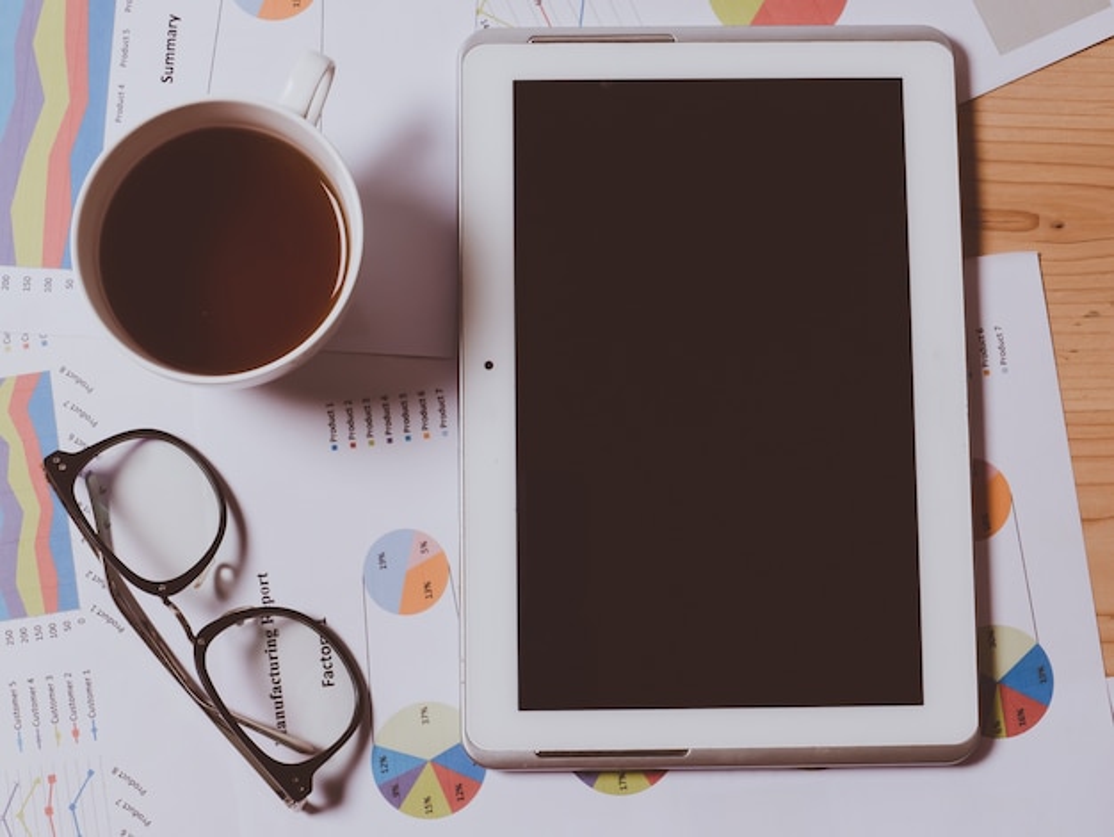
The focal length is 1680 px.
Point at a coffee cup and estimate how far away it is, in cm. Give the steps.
Location: (223, 235)
Endpoints: (141, 364), (333, 65)
Apparent span = √((333 - 141)² + (364 - 65)²) = 355 px
Real span ≈ 11.5 cm
Distance = focal length · real span / apparent span = 1680 · 11.5 / 355 = 54.4 cm
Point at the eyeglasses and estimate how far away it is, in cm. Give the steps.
Location: (235, 650)
Endpoints: (93, 447), (324, 761)
Apparent span = √((324 - 93)² + (761 - 447)²) = 390 px
Real span ≈ 13.5 cm
Distance = focal length · real span / apparent span = 1680 · 13.5 / 390 = 58.2 cm
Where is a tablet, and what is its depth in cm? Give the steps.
Location: (716, 401)
Endpoints: (705, 32), (726, 764)
Apparent span = √((726 - 705)² + (764 - 32)²) = 732 px
Real span ≈ 24.6 cm
Distance = focal length · real span / apparent span = 1680 · 24.6 / 732 = 56.5 cm
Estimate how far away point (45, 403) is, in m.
0.587
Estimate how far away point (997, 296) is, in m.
0.585
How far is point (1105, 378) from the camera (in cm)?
58.4
